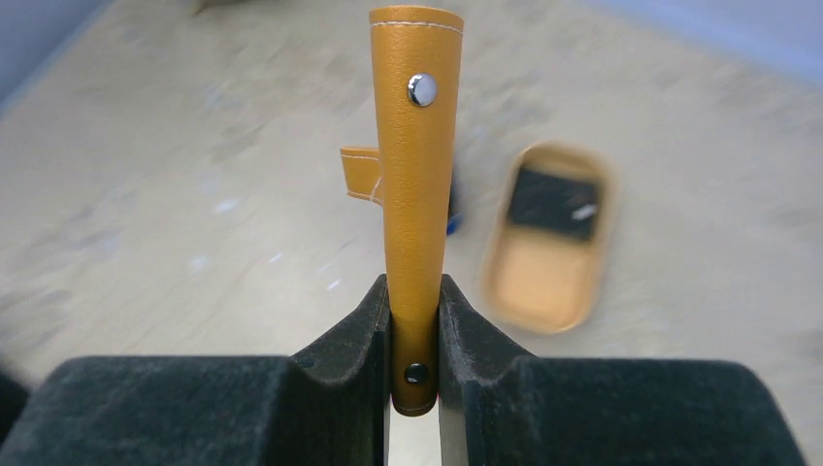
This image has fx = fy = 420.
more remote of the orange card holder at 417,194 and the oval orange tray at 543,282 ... oval orange tray
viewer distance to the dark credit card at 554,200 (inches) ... 16.8
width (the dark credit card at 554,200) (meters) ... 0.060
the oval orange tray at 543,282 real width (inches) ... 4.2
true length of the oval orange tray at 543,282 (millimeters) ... 189
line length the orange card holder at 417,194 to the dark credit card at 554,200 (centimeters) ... 35.8
